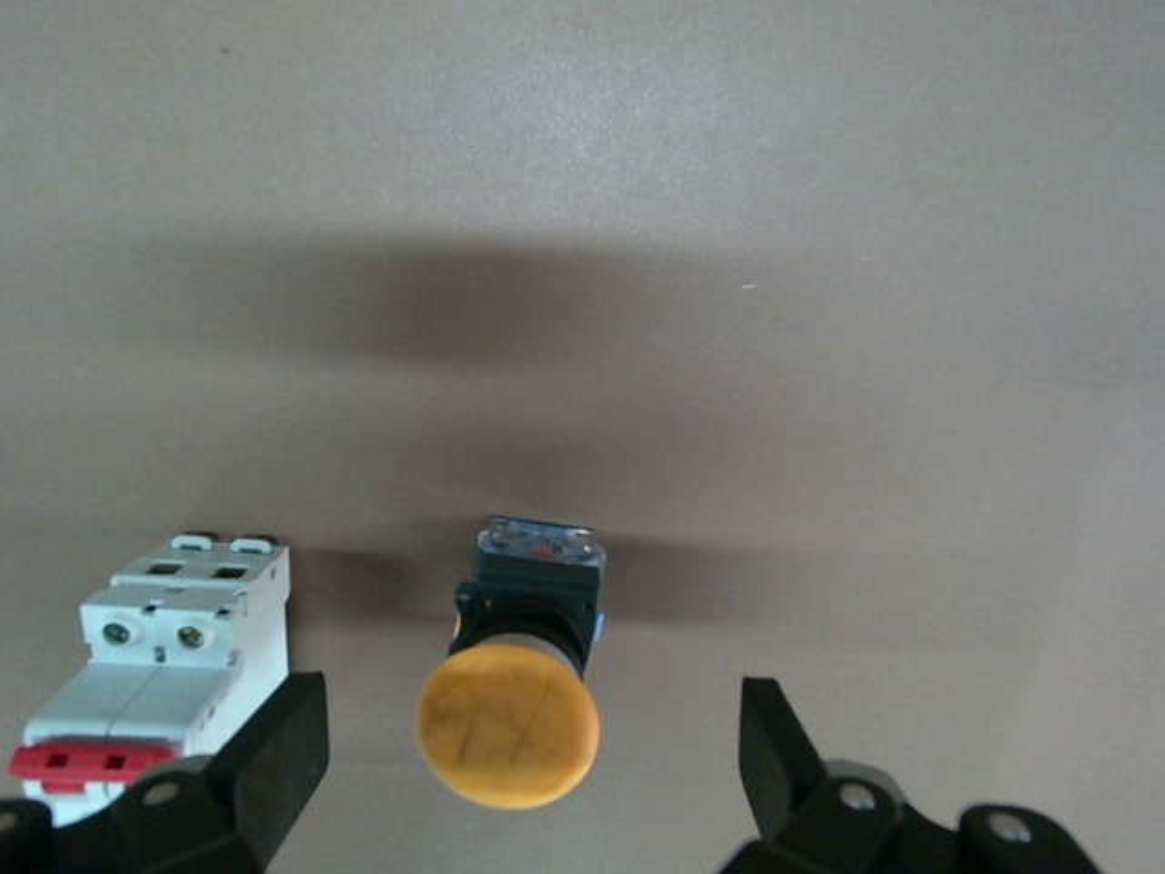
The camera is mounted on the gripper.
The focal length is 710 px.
Edge to edge, the yellow button seen at (506,720) spans four centimetres.
